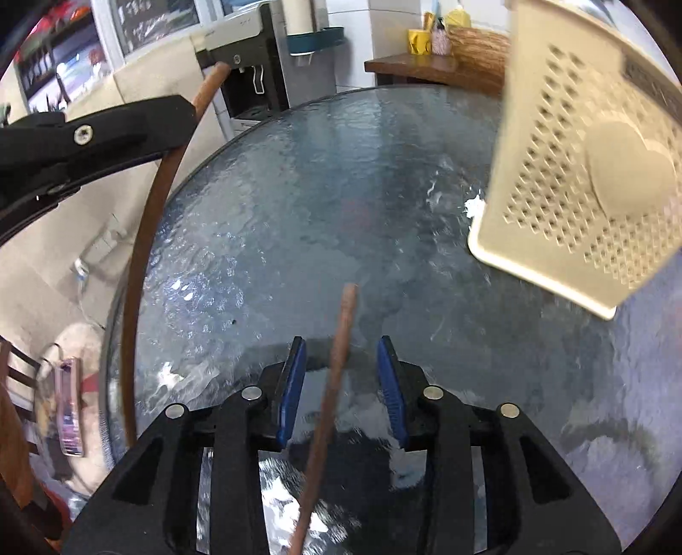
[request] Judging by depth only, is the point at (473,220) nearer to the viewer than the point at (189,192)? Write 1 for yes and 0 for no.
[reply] 1
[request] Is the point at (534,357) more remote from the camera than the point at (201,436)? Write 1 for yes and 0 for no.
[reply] 1
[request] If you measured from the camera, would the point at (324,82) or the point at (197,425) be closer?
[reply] point at (197,425)
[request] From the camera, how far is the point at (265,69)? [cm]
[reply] 56.6
